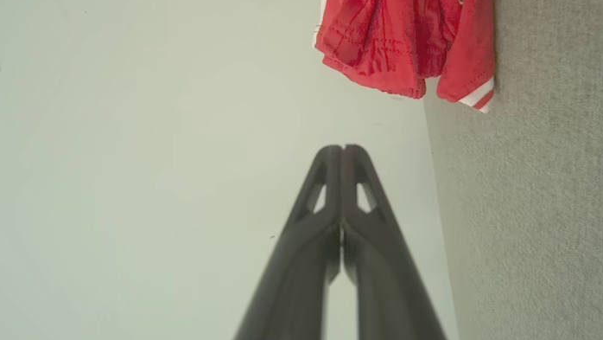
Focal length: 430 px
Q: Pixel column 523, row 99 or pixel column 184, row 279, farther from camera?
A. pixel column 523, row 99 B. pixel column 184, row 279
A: B. pixel column 184, row 279
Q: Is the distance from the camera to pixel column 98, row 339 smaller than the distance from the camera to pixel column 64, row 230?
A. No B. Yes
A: A. No
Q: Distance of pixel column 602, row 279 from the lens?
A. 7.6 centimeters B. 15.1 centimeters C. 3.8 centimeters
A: B. 15.1 centimeters
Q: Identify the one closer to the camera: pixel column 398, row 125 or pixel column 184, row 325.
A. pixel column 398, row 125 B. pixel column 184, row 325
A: A. pixel column 398, row 125
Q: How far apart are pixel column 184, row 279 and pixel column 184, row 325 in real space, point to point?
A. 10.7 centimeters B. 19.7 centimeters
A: A. 10.7 centimeters
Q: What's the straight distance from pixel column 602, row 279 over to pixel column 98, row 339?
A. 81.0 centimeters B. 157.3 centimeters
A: A. 81.0 centimeters
